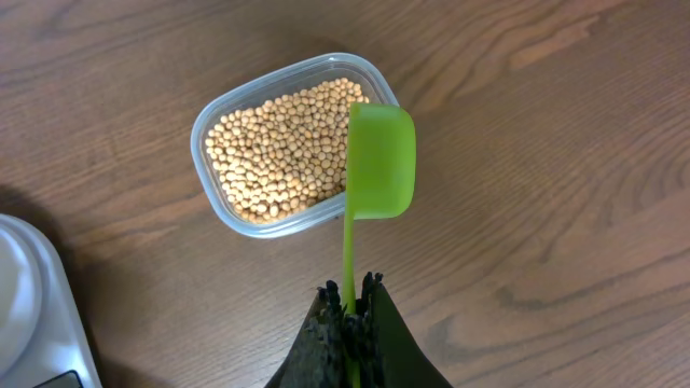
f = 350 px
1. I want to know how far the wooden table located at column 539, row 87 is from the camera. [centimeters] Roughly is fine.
36 cm
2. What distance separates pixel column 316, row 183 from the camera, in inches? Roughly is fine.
11 in
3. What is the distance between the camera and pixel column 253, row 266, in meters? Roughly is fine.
0.32 m
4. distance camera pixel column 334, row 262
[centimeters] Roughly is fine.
32 cm
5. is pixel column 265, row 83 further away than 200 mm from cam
Yes
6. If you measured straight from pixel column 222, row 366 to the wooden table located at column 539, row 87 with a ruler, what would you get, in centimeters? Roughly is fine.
41 cm
